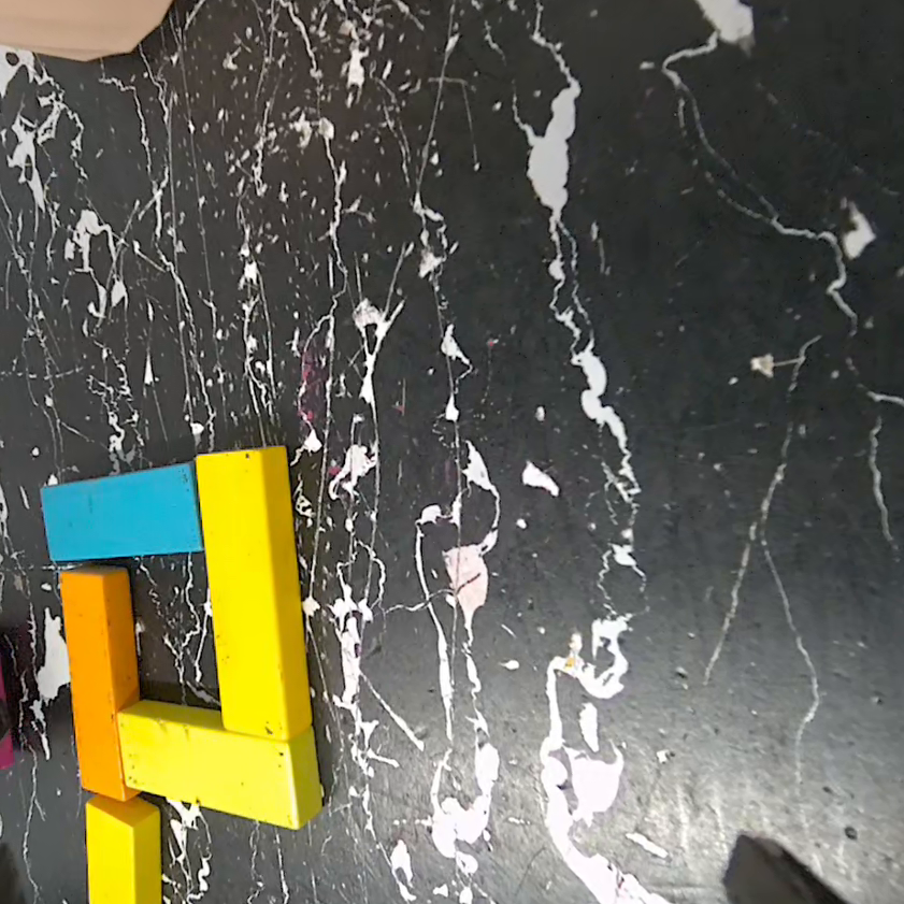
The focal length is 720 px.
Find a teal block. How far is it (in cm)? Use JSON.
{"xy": [123, 516], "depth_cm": 27.2}
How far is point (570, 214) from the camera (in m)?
0.186
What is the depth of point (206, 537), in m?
0.246
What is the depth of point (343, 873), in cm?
25.0
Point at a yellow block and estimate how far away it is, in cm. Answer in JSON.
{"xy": [194, 762], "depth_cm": 26.3}
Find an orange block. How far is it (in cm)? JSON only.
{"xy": [94, 587], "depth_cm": 28.6}
